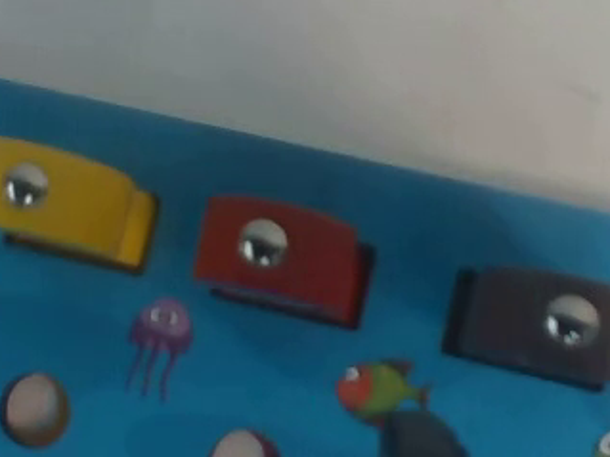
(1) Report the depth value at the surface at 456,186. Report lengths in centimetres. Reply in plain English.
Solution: The photo places the surface at 456,186 at a depth of 19.7 cm.
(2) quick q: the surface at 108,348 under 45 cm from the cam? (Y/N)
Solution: Y.
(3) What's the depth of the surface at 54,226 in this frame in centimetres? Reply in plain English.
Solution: The surface at 54,226 lies at roughly 16.3 cm from the camera.
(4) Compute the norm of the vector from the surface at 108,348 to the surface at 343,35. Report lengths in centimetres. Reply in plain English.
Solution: A string stretched from the surface at 108,348 to the surface at 343,35 would measure 6.9 cm.
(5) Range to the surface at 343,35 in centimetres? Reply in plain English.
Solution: Looking through the camera, the surface at 343,35 is about 20.7 cm away.
